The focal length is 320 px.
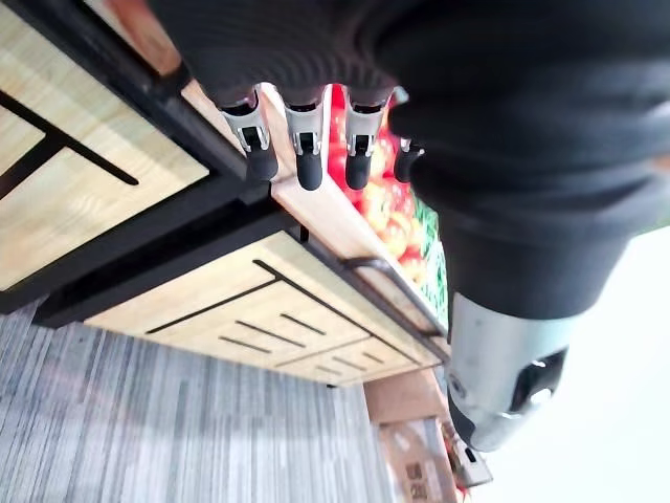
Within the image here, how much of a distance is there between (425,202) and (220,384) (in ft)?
3.450

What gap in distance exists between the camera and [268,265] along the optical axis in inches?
20.62

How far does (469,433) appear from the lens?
0.119 metres

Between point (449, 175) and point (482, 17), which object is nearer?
point (482, 17)

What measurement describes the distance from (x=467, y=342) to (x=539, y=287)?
0.100 ft

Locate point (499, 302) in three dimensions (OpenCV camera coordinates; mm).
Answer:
(39, 11, 80)

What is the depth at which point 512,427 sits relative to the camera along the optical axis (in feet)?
0.353

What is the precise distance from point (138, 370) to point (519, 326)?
926 mm

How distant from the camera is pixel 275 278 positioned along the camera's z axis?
0.564 metres

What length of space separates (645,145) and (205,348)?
967 mm

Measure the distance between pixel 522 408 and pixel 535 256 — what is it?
58 mm

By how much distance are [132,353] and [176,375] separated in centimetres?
13.2

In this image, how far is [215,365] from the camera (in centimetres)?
97.9

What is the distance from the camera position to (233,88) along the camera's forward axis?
0.294 feet

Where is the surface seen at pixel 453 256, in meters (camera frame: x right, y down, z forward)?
(0.029, -0.001, 0.084)

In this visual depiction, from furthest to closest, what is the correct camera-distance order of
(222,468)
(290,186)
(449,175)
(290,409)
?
(290,409), (222,468), (290,186), (449,175)

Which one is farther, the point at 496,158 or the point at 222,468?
the point at 222,468

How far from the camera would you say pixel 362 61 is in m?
0.066

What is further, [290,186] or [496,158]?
[290,186]

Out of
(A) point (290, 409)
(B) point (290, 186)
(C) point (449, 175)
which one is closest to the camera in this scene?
(C) point (449, 175)

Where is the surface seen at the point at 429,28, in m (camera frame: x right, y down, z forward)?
(0.013, -0.036, 0.049)

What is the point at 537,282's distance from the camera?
0.237 feet

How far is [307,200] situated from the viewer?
0.385 m
